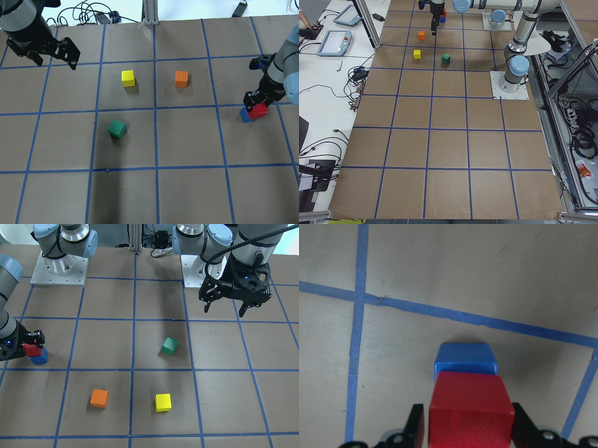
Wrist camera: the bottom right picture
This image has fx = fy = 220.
What is the full left/right, up/down, forward/back move of the jaws toward the red block located at (469, 406)? Answer: 0.1 cm right, then 1.8 cm up, then 2.6 cm back
whats the distance gripper tips -> the blue block located at (465, 359) Answer: about 4.2 cm
